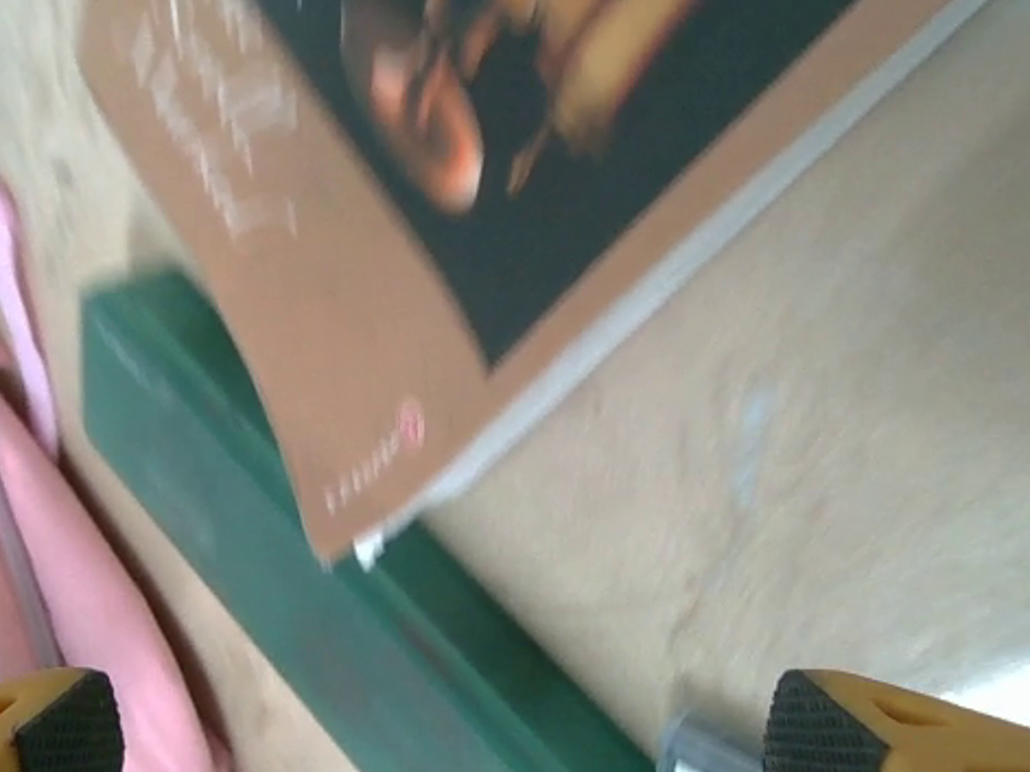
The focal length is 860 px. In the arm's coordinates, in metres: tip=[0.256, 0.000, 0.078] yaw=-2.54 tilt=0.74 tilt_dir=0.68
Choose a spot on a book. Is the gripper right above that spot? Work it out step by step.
Book: at (445, 123)
Spot straight below the gripper: (744, 443)
Gap right in the image ≈ -0.047 m
Gap up in the image ≈ 0.048 m
Image right, in the arm's axes = (cos(yaw), sin(yaw)) = (cos(-2.54), sin(-2.54)) = (-0.824, -0.566)
Image up, in the arm's axes = (-sin(yaw), cos(yaw)) = (0.566, -0.824)
Move = gap right × image right + gap up × image up = -0.047 × (-0.824, -0.566) + 0.048 × (0.566, -0.824) = (0.066, -0.013) m
Target = tip + move = (0.256, 0.000) + (0.066, -0.013) = (0.322, -0.013) m
Distance to move = √(0.066² + (-0.013)²) = 0.067 m
Lined up (within 0.02 m)? 0.067 ≥ 0.02, so no
